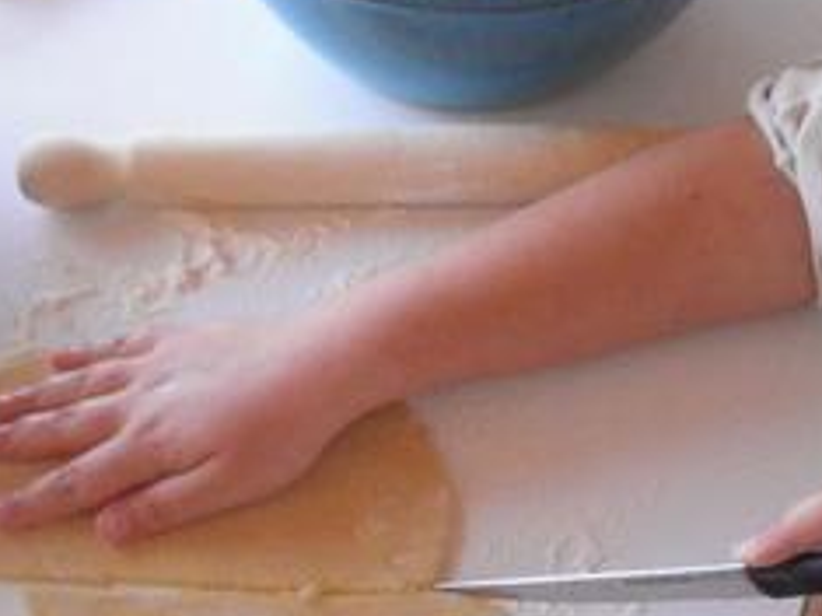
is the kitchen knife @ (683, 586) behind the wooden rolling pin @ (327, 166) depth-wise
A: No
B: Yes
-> A
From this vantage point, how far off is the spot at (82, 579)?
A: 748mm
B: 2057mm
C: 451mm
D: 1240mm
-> A
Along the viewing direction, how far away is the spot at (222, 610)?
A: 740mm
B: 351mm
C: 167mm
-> A
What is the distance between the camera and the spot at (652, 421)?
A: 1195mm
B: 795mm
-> B
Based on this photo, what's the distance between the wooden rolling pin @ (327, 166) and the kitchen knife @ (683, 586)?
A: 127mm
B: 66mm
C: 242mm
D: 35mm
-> C
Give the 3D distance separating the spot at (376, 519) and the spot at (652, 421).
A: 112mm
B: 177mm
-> A
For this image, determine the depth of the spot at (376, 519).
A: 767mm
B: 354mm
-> A
